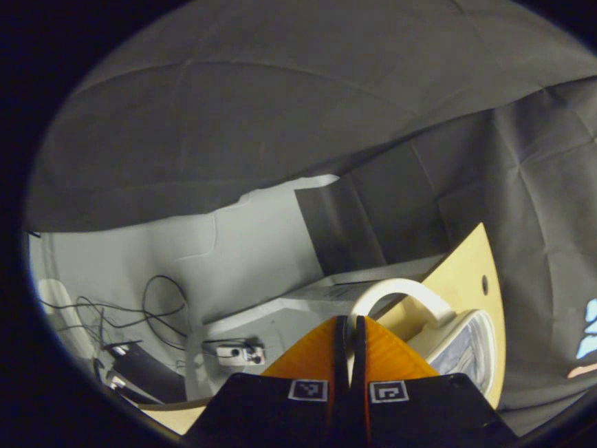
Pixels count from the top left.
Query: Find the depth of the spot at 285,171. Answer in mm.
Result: About 853 mm.
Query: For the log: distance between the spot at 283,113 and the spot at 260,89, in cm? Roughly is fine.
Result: About 12 cm.
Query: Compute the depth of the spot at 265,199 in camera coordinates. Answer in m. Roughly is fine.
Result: About 1.20 m.
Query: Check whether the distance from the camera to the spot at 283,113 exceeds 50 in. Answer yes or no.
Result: No.
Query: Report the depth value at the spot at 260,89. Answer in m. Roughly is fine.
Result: About 0.40 m.
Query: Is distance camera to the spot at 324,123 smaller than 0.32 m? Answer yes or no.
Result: No.
